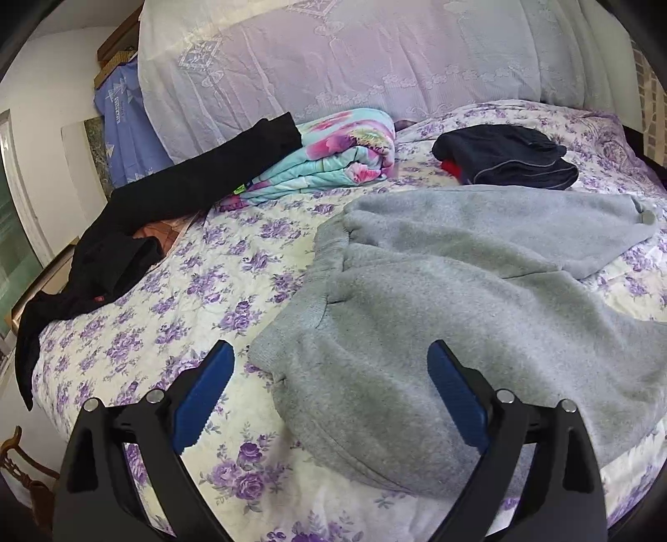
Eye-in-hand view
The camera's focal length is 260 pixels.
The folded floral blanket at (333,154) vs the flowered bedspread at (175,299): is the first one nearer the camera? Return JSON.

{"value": false}

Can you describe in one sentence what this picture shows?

Two gripper fingers reach over a bed with a purple-flowered cover, where a grey garment, some black clothing and a folded colorful blanket are lying.

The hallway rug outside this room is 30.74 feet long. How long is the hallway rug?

The hallway rug is 30.74 feet long.

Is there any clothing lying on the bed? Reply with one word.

Yes

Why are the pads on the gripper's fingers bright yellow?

They're dark blue, not yellow.

